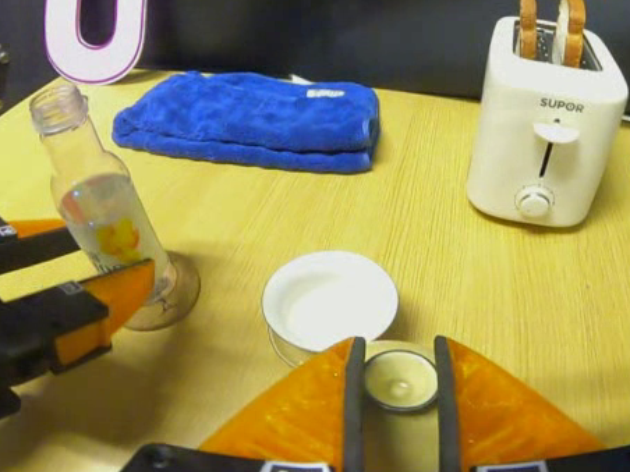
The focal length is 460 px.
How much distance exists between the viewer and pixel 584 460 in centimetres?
6.9

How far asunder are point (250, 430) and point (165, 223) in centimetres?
36.9

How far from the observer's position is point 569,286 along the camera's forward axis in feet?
1.10

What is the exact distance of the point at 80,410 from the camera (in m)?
0.29

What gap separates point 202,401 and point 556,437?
0.862ft

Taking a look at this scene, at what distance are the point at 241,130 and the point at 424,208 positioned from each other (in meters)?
0.23

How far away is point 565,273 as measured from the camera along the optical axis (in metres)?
0.35

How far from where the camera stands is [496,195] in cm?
38.2

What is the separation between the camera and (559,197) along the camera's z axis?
0.35 metres

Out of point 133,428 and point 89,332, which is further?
point 133,428

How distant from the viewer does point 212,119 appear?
523mm

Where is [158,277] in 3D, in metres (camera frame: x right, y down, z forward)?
(-0.124, 0.041, 0.340)

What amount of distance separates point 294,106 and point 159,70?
34.9 cm

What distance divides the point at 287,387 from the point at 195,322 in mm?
246

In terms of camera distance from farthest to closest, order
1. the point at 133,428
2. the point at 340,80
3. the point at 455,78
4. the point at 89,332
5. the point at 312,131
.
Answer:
1. the point at 340,80
2. the point at 455,78
3. the point at 312,131
4. the point at 133,428
5. the point at 89,332

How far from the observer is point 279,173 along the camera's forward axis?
19.28 inches

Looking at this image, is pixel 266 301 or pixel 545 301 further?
pixel 545 301

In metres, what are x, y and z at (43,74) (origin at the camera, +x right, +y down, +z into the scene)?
(-0.503, -0.287, 0.646)

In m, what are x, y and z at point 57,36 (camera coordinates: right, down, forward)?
(-0.465, -0.347, 0.607)

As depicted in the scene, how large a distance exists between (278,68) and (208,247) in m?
0.39

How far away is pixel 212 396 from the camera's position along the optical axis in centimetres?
30.0

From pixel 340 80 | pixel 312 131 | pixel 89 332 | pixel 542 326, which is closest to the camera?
pixel 89 332

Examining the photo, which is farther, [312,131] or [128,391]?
[312,131]
